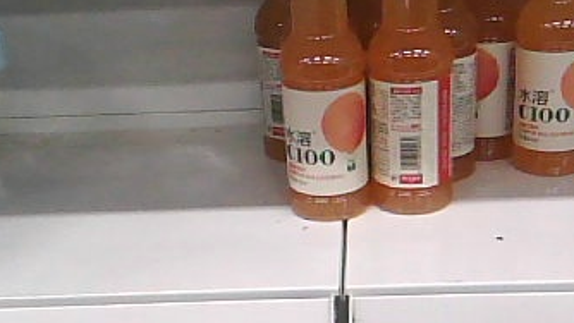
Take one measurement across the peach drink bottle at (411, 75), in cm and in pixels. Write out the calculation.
Actual size ~ 5.9 cm
Edges: (368, 75), (451, 75)
Apparent size = 451 - 368 = 83 px
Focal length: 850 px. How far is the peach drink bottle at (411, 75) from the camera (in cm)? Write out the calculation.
Distance from the camera = focal length * actual size / apparent size = 850 * 5.9 / 83 = 60.4 cm
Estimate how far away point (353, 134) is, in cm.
62.4
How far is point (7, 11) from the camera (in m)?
0.83
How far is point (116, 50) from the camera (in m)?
0.84
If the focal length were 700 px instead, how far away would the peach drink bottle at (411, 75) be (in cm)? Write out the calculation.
Distance from the camera = focal length * actual size / apparent size = 700 * 5.9 / 83 = 49.8 cm
